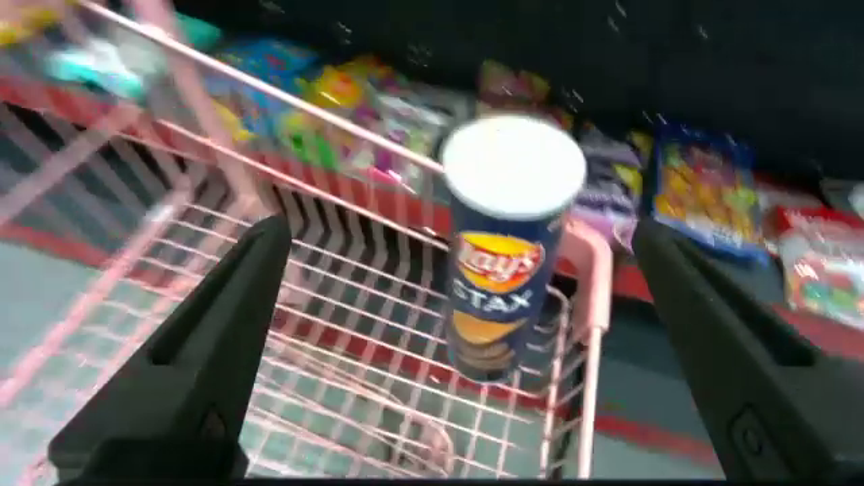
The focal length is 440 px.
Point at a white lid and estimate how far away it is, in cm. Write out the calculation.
Location: (510, 157)
Edges: (444, 167), (585, 167)
Span in pixels = 585 - 444 = 141 px
Real span ~ 7.3 cm
Distance = focal length * real span / span in pixels = 440 * 7.3 / 141 = 22.8 cm
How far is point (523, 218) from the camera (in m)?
0.217
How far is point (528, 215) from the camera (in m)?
0.215
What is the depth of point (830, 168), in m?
0.737
